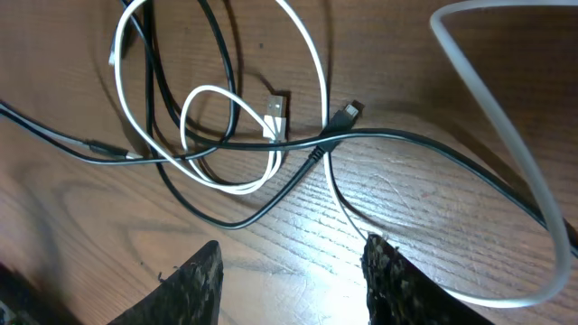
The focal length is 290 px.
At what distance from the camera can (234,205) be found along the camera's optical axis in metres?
0.205

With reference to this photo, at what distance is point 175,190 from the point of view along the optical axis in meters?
0.228

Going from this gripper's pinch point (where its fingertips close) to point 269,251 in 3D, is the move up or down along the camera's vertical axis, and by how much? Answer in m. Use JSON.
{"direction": "down", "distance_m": 0.026}

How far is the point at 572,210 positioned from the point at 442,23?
97 millimetres

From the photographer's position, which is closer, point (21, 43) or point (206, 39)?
point (206, 39)

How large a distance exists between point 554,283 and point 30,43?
44.4 cm

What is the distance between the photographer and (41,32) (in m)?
0.281

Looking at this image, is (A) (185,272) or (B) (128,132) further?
(B) (128,132)

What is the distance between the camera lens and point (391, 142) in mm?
151

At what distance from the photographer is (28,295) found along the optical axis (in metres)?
0.387

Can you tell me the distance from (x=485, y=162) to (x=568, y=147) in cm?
2.9

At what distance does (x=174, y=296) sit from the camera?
63 mm

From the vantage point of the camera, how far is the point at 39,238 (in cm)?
35.4

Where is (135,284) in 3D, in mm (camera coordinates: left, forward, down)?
(142, 275, 117)

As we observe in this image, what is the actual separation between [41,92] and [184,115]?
0.665ft

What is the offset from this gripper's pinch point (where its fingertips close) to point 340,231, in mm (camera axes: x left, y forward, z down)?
(-32, 77, 6)

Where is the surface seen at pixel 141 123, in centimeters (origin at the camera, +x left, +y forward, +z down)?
(11.7, 23.5, -3.1)

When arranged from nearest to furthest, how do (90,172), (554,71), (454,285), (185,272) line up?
(185,272) → (554,71) → (454,285) → (90,172)

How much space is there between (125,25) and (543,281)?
30.3 cm

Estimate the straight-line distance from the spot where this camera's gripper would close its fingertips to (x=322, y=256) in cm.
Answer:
9.1

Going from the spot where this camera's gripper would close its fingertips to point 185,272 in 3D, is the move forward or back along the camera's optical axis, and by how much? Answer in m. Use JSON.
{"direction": "back", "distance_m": 0.024}

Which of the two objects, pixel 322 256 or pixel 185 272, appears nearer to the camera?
pixel 185 272

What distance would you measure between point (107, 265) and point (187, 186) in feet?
0.500

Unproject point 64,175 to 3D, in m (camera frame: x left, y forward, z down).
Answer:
(0.231, 0.302, 0.015)

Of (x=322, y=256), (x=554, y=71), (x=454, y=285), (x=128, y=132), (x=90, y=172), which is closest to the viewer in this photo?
(x=554, y=71)

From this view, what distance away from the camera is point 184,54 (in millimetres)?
204

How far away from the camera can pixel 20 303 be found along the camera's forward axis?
375 millimetres
